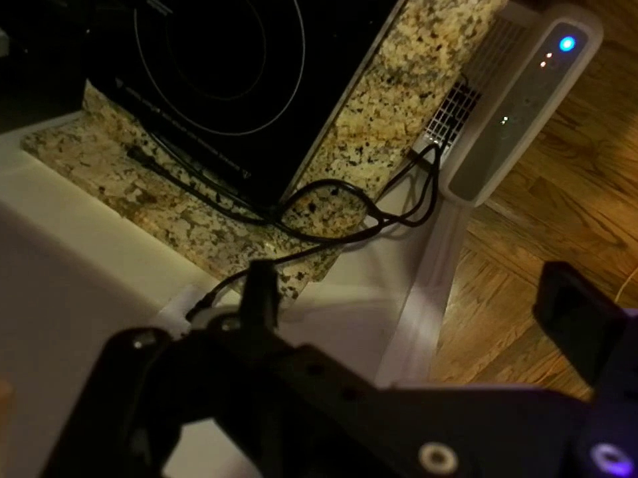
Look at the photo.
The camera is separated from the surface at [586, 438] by 7.3 cm.
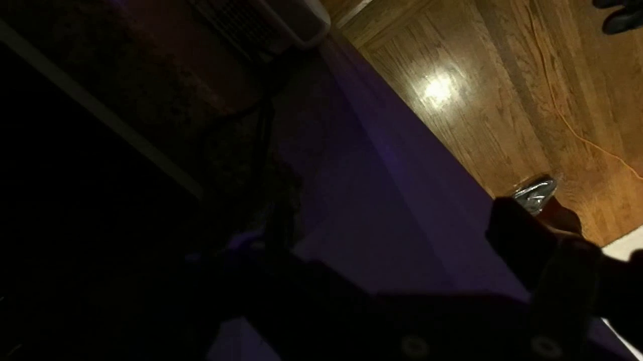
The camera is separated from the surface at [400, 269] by 36.4 cm.
